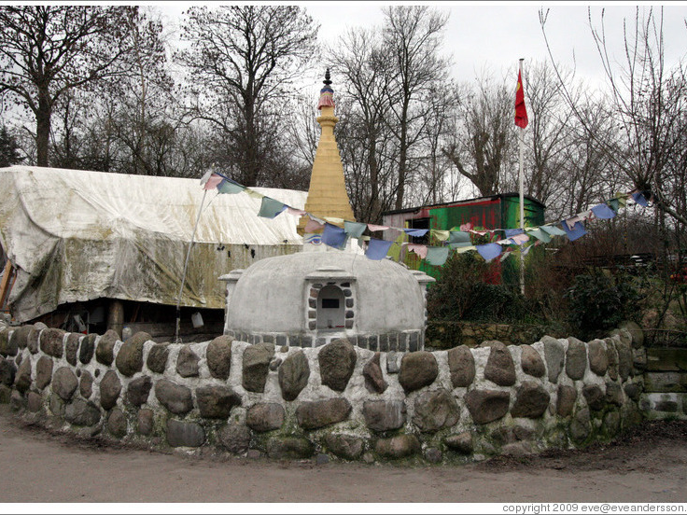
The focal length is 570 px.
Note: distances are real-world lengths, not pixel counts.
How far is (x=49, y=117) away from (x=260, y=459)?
17.7m

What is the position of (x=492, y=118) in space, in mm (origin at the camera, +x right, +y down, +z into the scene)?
(6014, -5602, 23076)

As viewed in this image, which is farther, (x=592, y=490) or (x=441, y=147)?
(x=441, y=147)

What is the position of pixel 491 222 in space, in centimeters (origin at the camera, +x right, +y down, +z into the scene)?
(417, -99, 1609)

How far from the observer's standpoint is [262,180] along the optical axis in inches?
899

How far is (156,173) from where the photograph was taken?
2250cm

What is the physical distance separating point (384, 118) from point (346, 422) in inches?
773

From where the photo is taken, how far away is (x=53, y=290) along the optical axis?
39.5ft

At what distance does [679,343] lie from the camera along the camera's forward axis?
280 inches

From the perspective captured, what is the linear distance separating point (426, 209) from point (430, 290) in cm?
385

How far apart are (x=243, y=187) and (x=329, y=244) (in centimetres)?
124

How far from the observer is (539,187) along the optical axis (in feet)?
75.2

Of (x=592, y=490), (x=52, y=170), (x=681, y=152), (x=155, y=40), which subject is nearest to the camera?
(x=592, y=490)

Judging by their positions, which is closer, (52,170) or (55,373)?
(55,373)

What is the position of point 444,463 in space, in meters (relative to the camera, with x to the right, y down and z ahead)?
(0.95, 1.92, 5.33)

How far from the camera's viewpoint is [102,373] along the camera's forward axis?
20.9 ft

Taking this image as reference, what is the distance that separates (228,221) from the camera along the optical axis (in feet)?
50.8

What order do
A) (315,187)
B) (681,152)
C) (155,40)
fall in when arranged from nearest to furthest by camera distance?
(681,152), (315,187), (155,40)

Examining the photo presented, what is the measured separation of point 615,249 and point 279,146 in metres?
14.3

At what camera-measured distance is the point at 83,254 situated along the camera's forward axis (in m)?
12.4

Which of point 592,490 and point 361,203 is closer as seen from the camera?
point 592,490

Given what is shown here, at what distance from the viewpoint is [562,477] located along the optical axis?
497 cm

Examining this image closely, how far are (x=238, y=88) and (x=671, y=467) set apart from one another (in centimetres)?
2082
